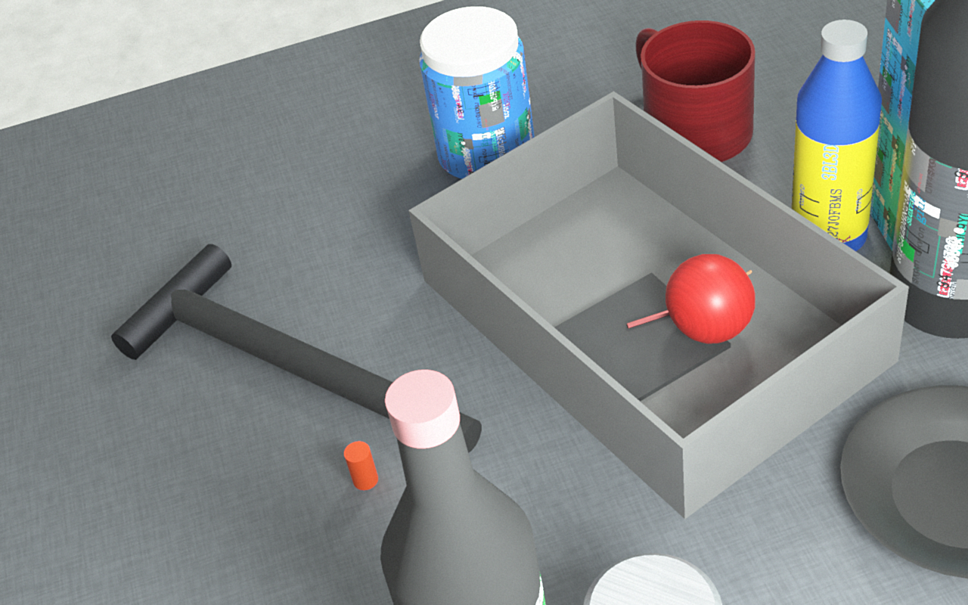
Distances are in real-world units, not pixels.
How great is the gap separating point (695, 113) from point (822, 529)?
1.211 ft

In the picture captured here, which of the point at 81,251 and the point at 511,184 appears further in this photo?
the point at 81,251

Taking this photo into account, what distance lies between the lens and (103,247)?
1140 mm

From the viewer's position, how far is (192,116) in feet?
4.113

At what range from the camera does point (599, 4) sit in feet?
4.255

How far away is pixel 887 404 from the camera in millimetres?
899

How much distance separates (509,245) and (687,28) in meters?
0.240

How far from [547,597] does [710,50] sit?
0.511 meters

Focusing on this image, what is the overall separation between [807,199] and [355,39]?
508mm

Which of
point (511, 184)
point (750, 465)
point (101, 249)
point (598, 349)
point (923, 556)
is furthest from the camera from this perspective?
point (101, 249)

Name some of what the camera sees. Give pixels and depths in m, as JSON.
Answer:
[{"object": "hammer", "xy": [252, 337], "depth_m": 1.012}, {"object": "mug", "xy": [700, 63], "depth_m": 1.150}]

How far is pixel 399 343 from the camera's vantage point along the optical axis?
102.1 centimetres

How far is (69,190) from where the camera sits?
120.0cm

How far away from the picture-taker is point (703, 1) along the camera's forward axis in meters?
1.278

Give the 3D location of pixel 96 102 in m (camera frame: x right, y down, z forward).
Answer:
(-0.368, -0.190, 1.288)

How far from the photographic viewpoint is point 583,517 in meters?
0.892

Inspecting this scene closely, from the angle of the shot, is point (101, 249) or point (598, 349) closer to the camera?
point (598, 349)

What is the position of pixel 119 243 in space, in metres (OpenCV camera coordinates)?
(-0.307, -0.050, 1.142)
